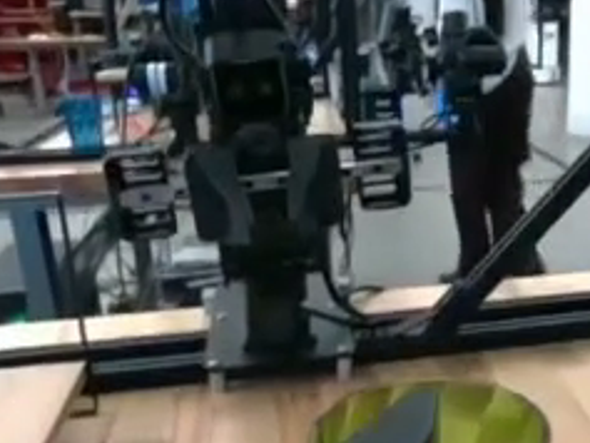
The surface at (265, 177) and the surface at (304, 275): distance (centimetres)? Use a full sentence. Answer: A straight line from the surface at (265, 177) to the surface at (304, 275) would be 15.0 centimetres long.
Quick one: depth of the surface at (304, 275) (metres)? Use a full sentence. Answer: The estimated depth of the surface at (304, 275) from the camera is 0.720 metres.
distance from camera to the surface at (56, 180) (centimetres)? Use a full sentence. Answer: From where the picture was taken, the surface at (56, 180) is about 171.5 centimetres away.
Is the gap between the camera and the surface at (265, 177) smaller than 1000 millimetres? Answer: yes
